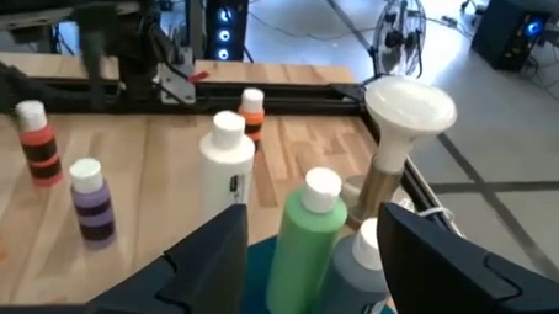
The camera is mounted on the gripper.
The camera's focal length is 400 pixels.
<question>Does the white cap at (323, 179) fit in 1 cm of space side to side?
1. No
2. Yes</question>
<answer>1</answer>
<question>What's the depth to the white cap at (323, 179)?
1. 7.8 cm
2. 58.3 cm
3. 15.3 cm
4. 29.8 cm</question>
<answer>4</answer>
